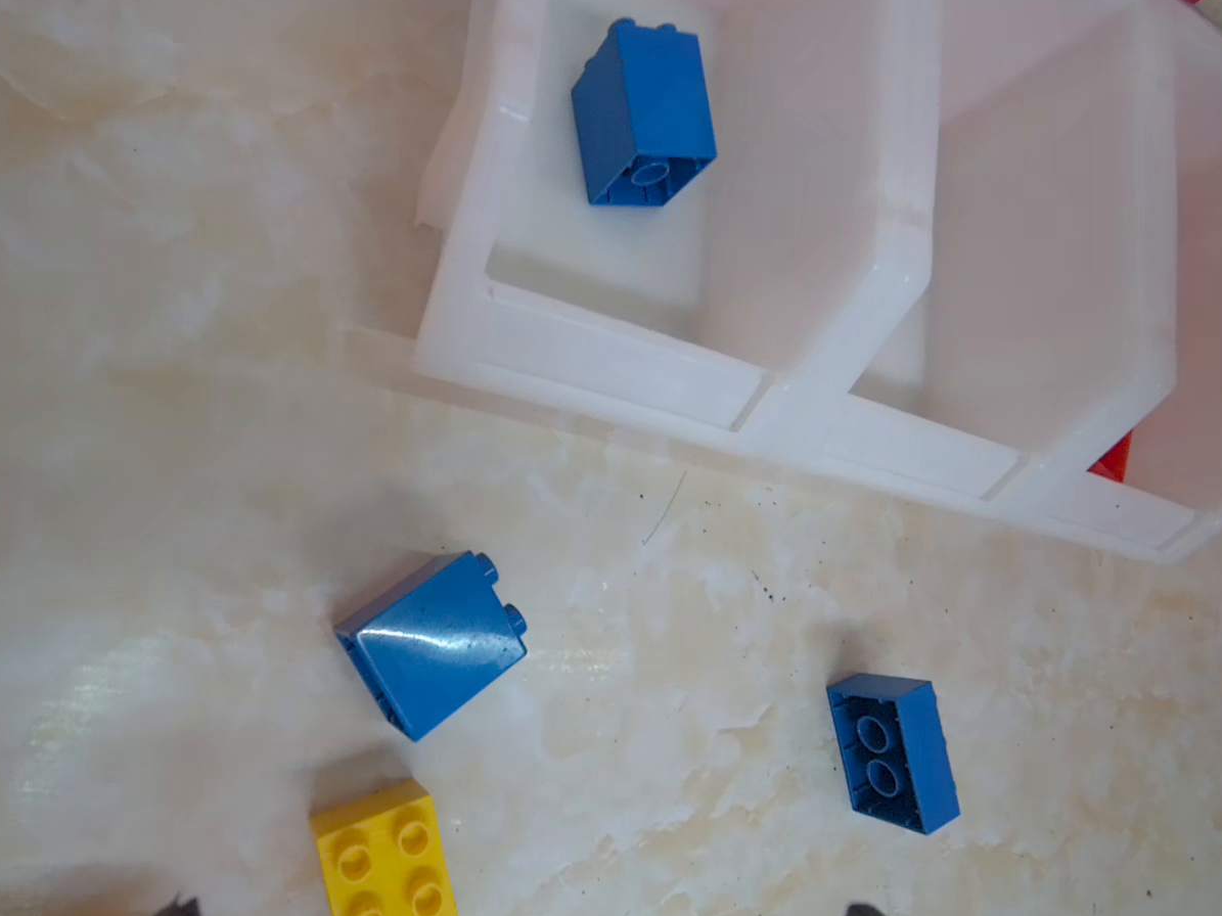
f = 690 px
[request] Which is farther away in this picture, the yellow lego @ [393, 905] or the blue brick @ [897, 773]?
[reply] blue brick
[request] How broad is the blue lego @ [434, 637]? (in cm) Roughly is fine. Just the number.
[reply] 4
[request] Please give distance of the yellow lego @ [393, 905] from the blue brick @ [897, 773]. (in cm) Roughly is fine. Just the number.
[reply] 19
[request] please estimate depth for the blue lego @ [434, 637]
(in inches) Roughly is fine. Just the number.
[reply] 7
